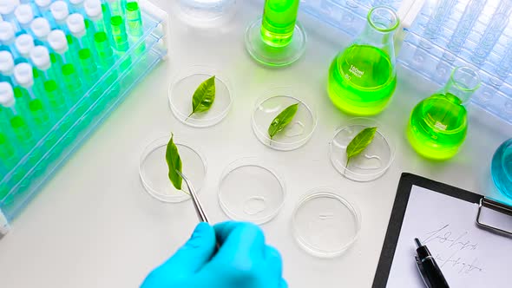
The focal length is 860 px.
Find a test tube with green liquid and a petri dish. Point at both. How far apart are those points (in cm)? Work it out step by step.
Test tube with green liquid: at (67, 65), depth: about 97.4 cm
Petri dish: at (325, 223), depth: about 101.5 cm
Offset across the image: about 34.8 cm
Depth offset = 101.5 - 97.4 = 4.1 cm
Straight-line distance = sqrt(offset across the image^2 + depth offset^2) = sqrt(34.8^2 + 4.1^2) = 35.0 cm
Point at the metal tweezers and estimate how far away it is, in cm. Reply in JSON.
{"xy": [194, 199], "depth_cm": 92.6}
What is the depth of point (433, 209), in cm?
102.6
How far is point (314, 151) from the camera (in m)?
1.05
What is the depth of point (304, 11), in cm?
114.2
